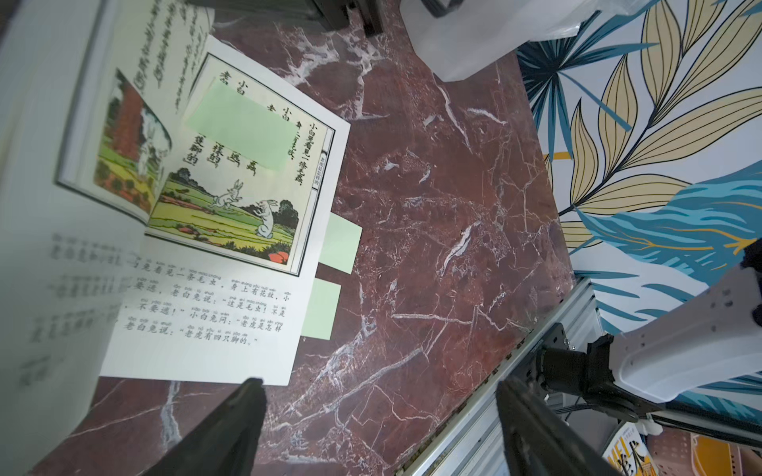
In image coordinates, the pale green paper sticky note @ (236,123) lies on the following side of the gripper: left.
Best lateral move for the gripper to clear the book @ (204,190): right.
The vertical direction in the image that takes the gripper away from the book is down.
